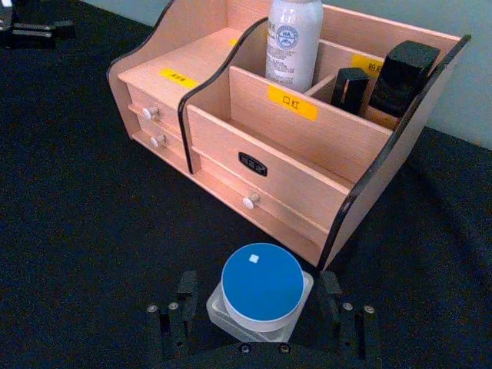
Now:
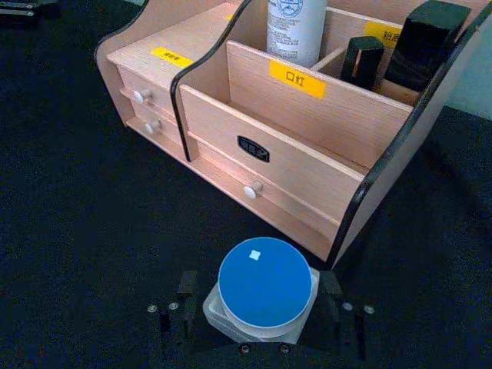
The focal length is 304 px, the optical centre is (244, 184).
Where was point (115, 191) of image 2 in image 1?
[122, 200]
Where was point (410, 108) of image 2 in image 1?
[390, 132]
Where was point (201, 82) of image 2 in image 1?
[205, 102]
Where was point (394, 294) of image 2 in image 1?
[377, 296]
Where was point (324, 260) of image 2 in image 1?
[315, 264]
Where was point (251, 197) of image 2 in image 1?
[249, 208]
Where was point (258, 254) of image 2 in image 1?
[257, 257]
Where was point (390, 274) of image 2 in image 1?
[374, 278]
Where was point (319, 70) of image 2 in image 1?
[312, 95]
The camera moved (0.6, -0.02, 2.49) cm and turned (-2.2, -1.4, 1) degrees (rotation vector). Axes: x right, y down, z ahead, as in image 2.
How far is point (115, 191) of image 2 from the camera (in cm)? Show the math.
Same point in image 1: (122, 200)
Lens distortion: small
With the camera's turn undone = (122, 200) rotated by (2.2, 1.4, -1) degrees = (131, 190)
Parallax in x = 131 − 115 = 16 px
Pixels from centre = 131 − 244 = -113 px
Depth = (focal length × move right − pixels from centre × move ahead) / parallax = (304 × 0.6 − (-113) × 2.49) / 16 = (182.4 − (-281.37)) / 16 = 463.77 / 16 = 29.0 cm
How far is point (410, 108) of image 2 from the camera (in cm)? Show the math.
Same point in image 1: (390, 132)
Lens distortion: small
With the camera's turn undone = (390, 132) rotated by (2.2, 1.4, -1) degrees = (399, 117)
Parallax in x = 399 − 410 = -11 px
Pixels from centre = 399 − 244 = 155 px
Depth = (focal length × move right − pixels from centre × move ahead) / parallax = (304 × 0.6 − 155 × 2.49) / (-11) = (182.4 − 385.95) / (-11) = -203.55 / (-11) = 18.5 cm
